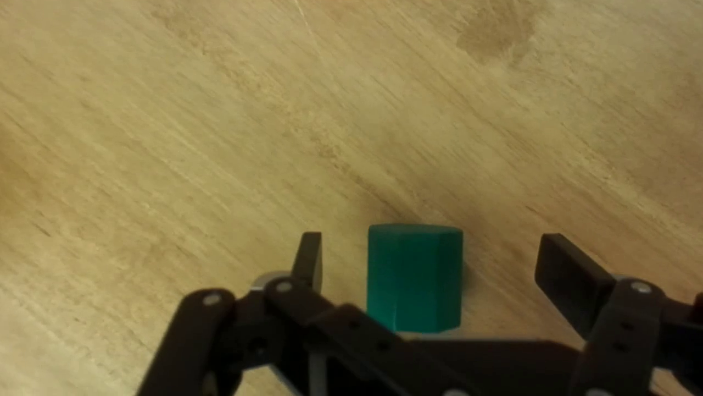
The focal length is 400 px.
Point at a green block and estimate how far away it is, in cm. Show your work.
Location: (414, 280)
Endpoints: (367, 277), (462, 279)
Span in pixels = sqrt((462 - 367)^2 + (279 - 277)^2) = 95 px
Physical span: about 3.6 cm
Distance from the camera = focal length * physical span / span in pixels = 400 * 3.6 / 95 = 15.2 cm
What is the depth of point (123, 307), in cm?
19.7
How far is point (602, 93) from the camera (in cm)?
17.6
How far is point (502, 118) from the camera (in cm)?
18.0
